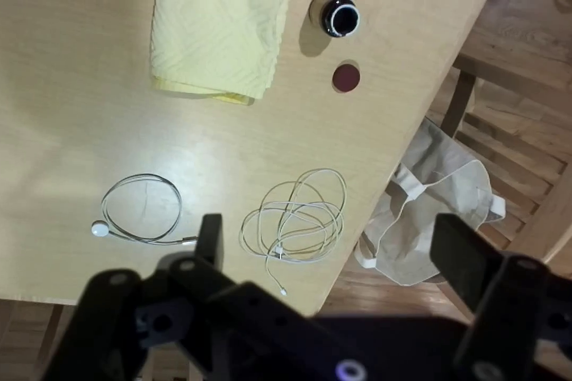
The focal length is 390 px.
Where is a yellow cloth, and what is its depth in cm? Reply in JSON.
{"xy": [215, 36], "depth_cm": 49.7}
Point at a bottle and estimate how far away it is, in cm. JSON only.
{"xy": [342, 20], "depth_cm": 48.2}
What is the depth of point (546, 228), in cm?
72.3
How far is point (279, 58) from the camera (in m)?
0.56
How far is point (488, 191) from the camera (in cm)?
71.6
